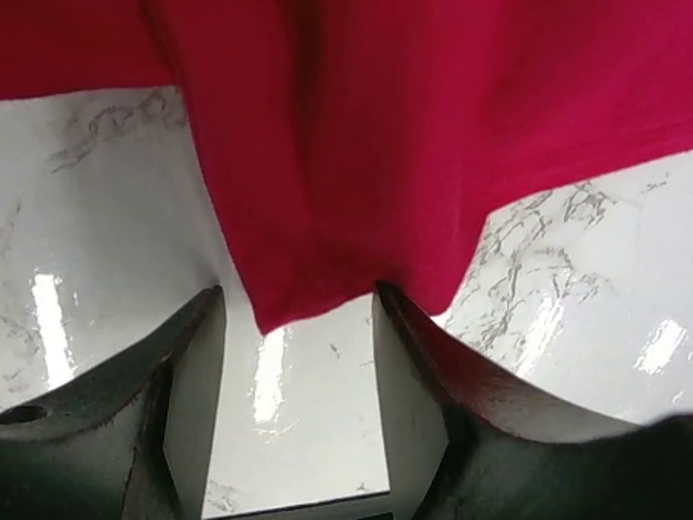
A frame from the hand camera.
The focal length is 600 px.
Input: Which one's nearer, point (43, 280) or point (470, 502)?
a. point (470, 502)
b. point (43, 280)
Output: a. point (470, 502)
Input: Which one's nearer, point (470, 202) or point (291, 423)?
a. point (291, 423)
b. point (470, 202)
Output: b. point (470, 202)
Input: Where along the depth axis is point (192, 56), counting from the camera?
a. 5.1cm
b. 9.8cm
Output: b. 9.8cm
